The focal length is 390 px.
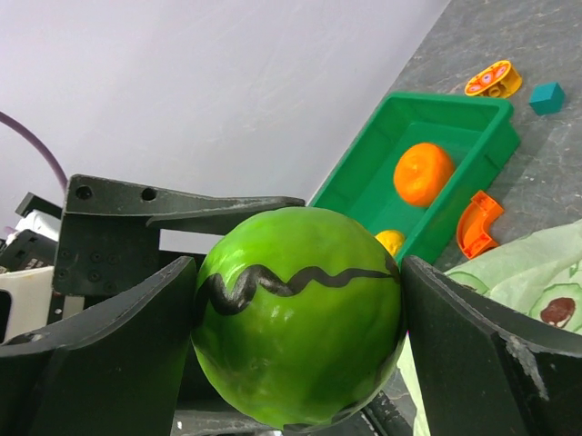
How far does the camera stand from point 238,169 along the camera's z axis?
0.80 meters

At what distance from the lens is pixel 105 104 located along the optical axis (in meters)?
0.68

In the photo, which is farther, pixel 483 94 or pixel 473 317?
pixel 483 94

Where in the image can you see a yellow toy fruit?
[389,241]

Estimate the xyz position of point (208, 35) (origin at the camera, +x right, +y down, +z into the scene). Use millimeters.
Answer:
(-145, -323, 700)

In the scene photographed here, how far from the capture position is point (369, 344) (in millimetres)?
120

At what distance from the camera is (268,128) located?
792 mm

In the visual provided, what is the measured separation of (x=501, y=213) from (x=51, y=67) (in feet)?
2.28

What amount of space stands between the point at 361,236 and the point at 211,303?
56 millimetres

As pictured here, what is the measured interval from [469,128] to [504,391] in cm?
52.6

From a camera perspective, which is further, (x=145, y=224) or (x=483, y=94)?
(x=483, y=94)

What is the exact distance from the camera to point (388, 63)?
0.84 meters

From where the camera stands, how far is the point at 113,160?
715 millimetres

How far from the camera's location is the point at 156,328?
4.04 inches

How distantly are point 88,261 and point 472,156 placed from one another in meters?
0.39

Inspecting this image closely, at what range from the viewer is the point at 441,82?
64.2 centimetres

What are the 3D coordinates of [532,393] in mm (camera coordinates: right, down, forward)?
(39, 28, 61)
